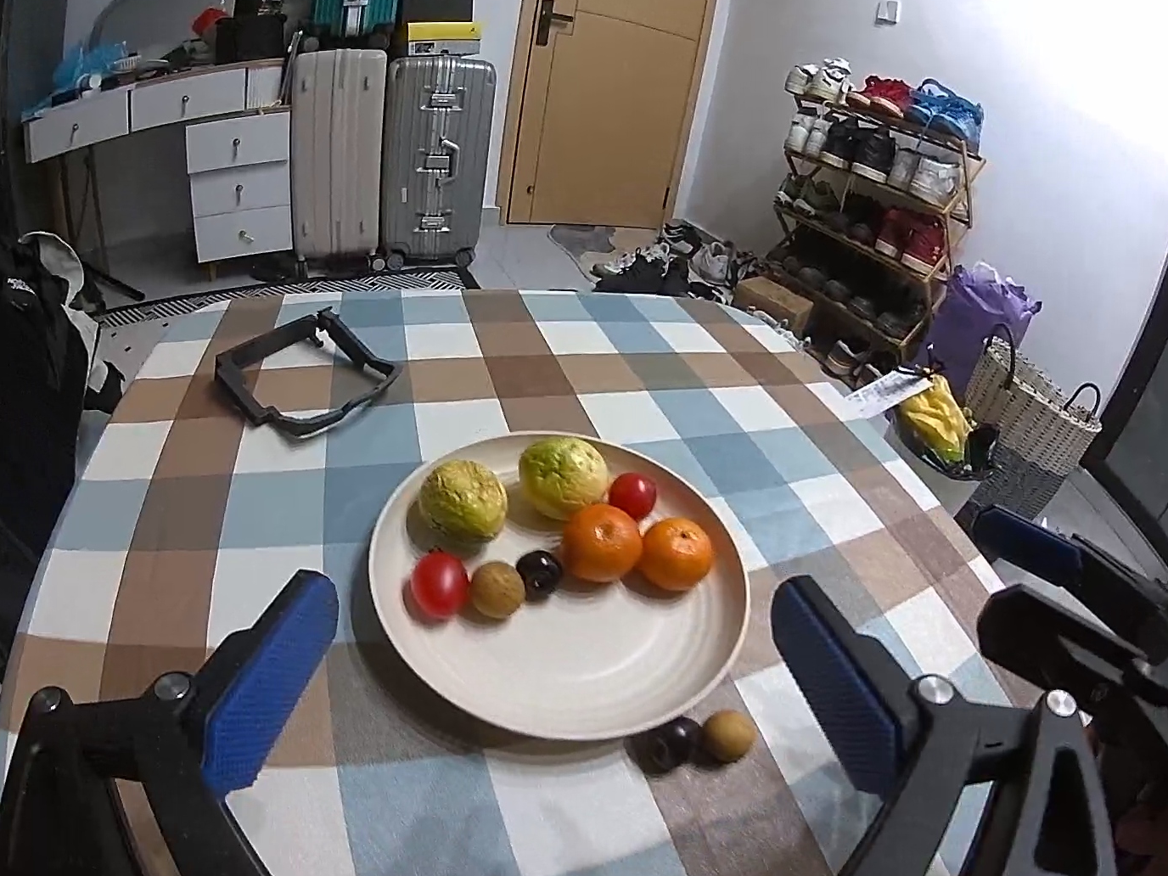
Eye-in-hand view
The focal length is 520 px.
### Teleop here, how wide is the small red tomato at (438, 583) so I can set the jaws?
2.8 centimeters

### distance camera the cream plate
24.0 centimeters

